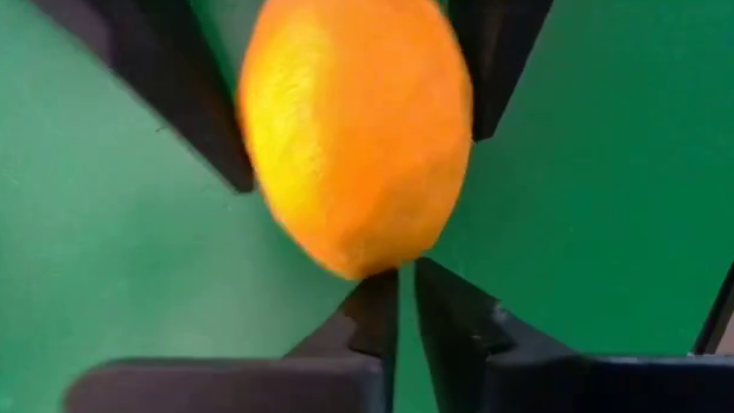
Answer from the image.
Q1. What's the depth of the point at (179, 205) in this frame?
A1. 11.2 cm

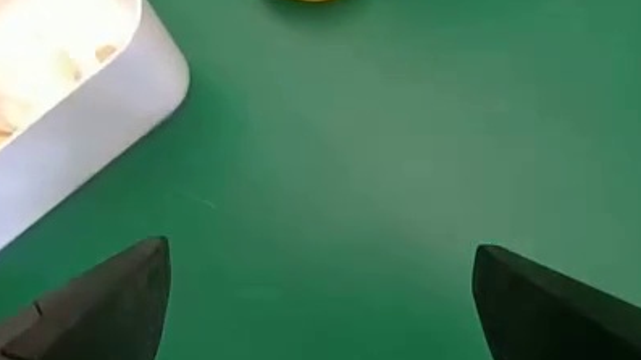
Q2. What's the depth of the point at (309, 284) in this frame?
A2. 25.5 cm

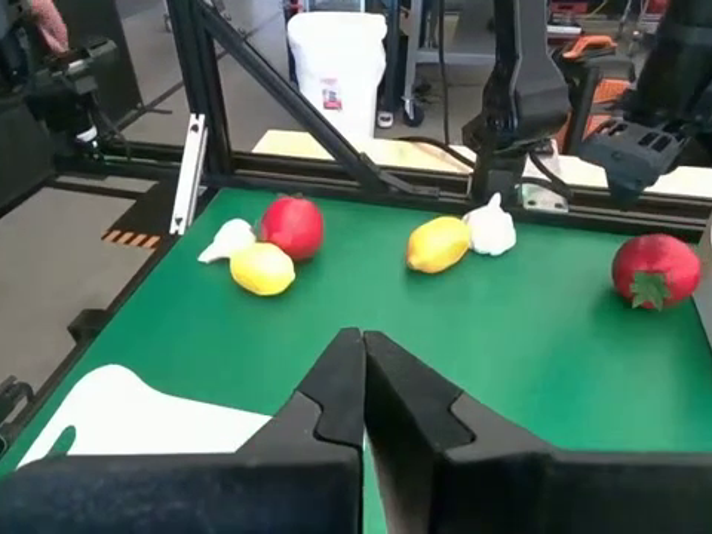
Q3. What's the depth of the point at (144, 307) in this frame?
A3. 47.4 cm

